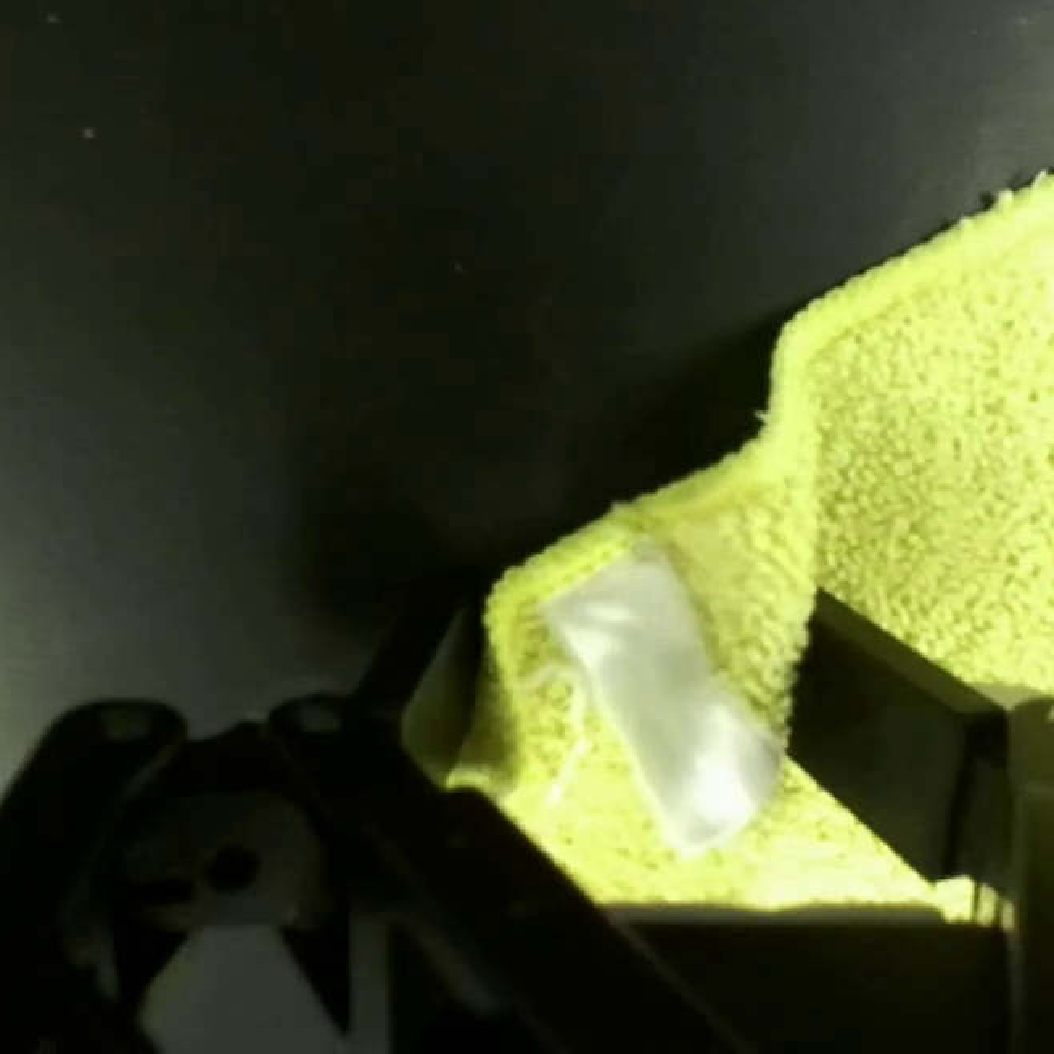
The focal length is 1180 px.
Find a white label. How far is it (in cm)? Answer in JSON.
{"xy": [665, 686], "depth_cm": 15.0}
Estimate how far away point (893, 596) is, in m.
0.157
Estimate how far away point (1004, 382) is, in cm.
15.1
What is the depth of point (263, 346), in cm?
15.5
